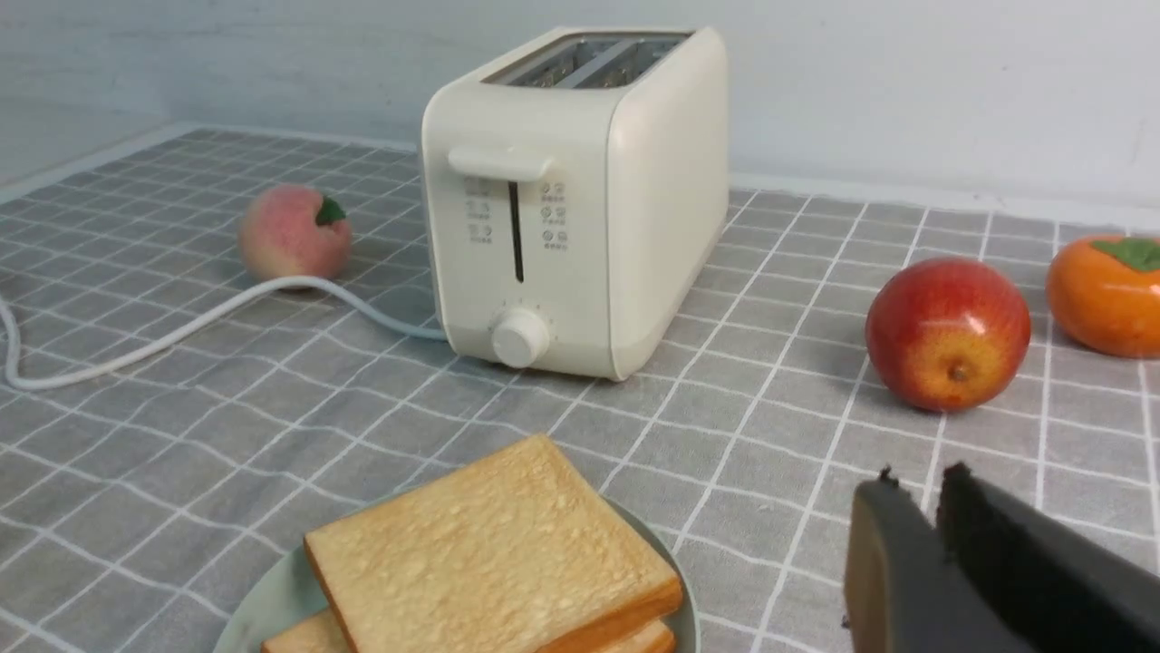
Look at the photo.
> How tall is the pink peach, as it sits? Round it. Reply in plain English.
As it sits, the pink peach is 0.07 meters tall.
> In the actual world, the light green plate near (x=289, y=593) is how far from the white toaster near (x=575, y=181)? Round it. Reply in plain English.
Going straight from the light green plate near (x=289, y=593) to the white toaster near (x=575, y=181) covers 0.23 meters.
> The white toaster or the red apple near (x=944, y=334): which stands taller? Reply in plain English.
The one that's taller is the white toaster.
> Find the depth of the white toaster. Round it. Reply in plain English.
As far as I can tell, the white toaster is 0.41 meters from the camera.
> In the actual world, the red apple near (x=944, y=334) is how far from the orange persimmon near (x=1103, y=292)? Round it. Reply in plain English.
The red apple near (x=944, y=334) and the orange persimmon near (x=1103, y=292) are 0.13 meters apart.
